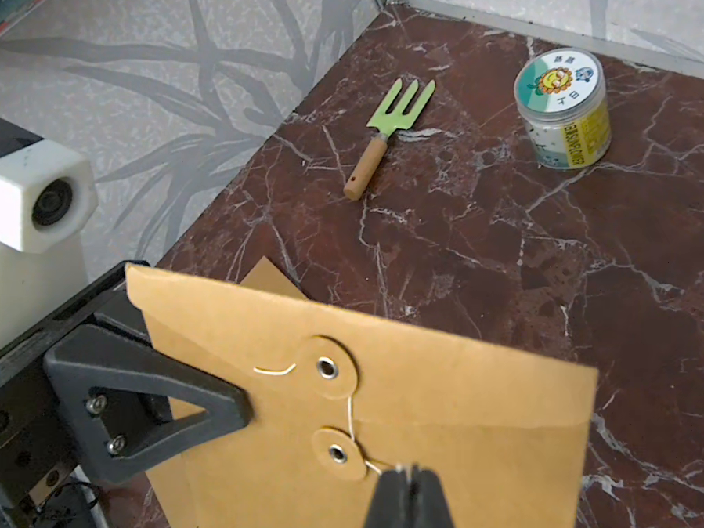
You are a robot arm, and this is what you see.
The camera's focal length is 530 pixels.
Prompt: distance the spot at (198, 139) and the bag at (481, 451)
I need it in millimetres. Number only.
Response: 717

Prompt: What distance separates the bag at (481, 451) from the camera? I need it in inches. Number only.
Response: 7.0

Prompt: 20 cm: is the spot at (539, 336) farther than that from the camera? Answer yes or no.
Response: Yes

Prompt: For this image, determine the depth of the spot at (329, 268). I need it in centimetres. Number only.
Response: 62.2

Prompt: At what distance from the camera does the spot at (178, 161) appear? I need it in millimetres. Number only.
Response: 799

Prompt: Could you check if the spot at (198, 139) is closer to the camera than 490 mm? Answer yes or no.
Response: No

